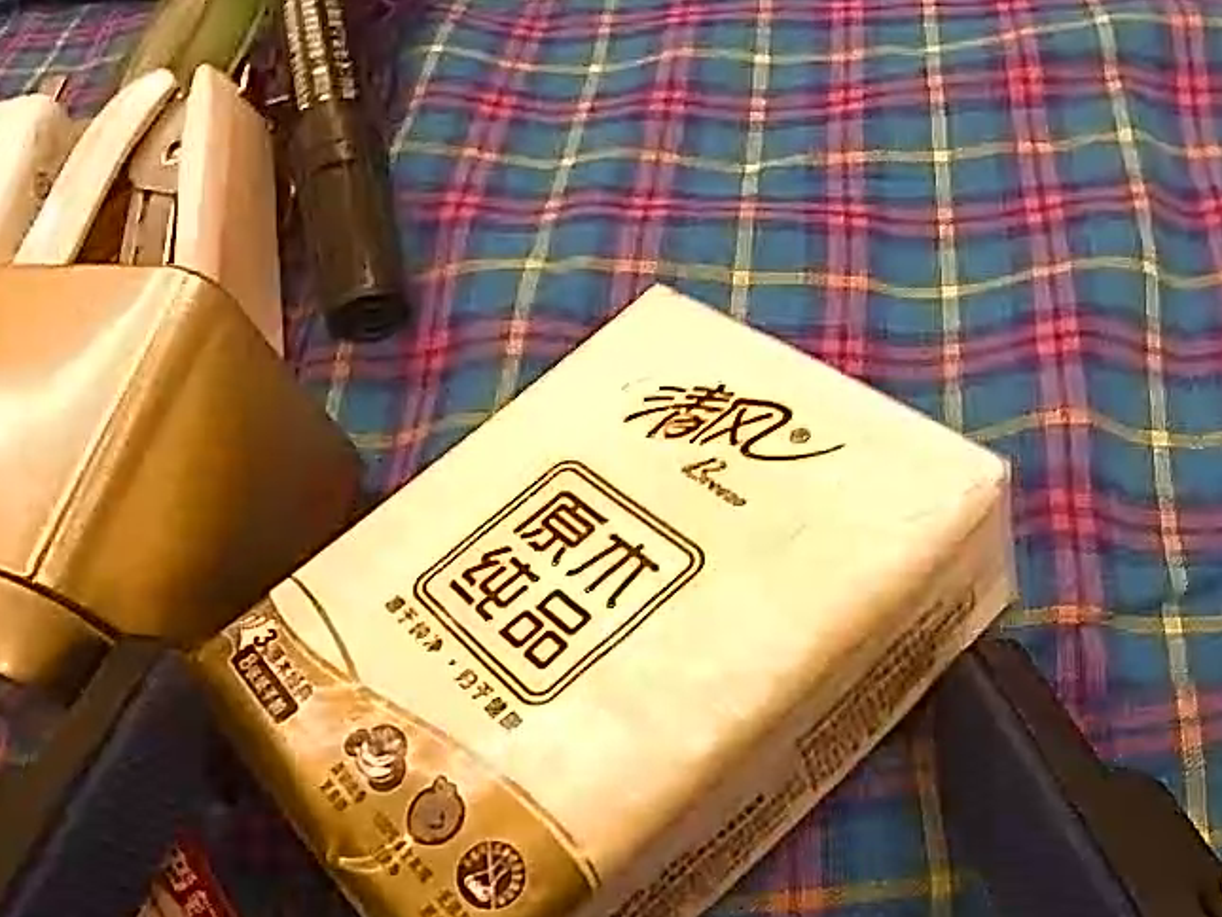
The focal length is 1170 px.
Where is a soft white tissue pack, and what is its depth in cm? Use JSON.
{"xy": [618, 650], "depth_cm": 10.5}
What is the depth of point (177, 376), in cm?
12.6
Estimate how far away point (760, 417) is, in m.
0.12
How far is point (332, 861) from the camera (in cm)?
9.8
